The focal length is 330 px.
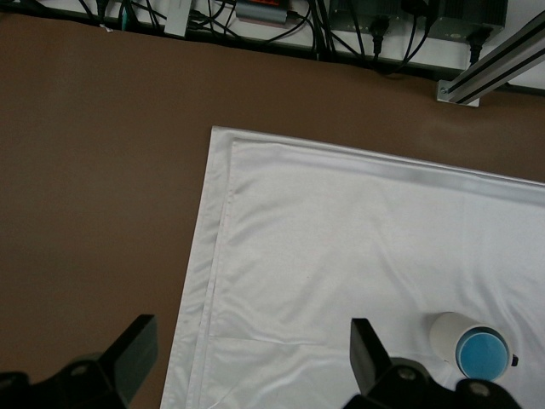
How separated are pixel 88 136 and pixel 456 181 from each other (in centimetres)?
67.7

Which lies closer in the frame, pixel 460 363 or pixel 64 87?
pixel 460 363

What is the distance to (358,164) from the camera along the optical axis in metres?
0.601

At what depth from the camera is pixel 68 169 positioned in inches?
23.20

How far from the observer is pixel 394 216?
1.968 ft

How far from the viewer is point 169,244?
58.8cm

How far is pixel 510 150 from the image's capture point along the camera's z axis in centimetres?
61.3

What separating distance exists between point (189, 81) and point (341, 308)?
49.7cm

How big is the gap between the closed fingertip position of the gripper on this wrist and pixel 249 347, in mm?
456

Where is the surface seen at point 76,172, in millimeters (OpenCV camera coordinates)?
(-358, -64, 590)

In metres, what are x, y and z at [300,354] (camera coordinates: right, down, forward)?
(0.044, 0.260, 0.583)

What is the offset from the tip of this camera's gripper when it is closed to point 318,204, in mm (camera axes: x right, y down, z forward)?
(88, -68, 432)

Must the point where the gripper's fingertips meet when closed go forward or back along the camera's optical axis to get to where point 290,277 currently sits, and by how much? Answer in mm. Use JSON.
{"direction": "forward", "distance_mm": 425}

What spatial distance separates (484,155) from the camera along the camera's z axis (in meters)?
0.611

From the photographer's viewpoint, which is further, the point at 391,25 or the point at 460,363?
the point at 391,25

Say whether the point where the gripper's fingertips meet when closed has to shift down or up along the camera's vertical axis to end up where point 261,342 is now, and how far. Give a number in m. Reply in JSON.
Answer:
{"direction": "down", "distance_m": 0.176}

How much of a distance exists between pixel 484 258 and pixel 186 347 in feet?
1.840

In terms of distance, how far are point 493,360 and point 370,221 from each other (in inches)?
11.17

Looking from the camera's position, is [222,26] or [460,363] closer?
[460,363]

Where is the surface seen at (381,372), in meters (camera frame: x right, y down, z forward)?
(0.036, 0.056, 0.112)

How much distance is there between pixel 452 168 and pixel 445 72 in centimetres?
18.8

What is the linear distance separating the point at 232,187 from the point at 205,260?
0.138 m

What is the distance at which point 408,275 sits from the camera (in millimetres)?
596

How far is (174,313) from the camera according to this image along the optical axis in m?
0.582

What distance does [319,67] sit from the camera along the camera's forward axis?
61.3cm
